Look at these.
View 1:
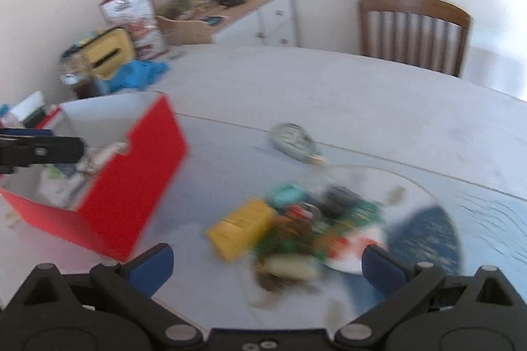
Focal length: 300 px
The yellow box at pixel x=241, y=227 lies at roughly 30 cm from the camera.
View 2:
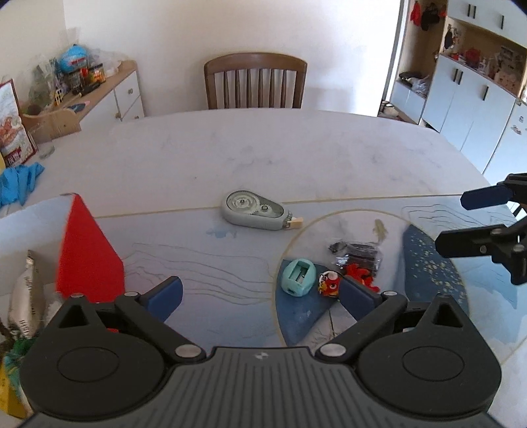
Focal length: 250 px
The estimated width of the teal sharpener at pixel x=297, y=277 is 3 cm.
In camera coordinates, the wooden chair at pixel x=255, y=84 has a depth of 99 cm.
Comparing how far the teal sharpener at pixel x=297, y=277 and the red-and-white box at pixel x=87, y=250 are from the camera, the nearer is the red-and-white box.
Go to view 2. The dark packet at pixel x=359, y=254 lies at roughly 22 cm from the camera.
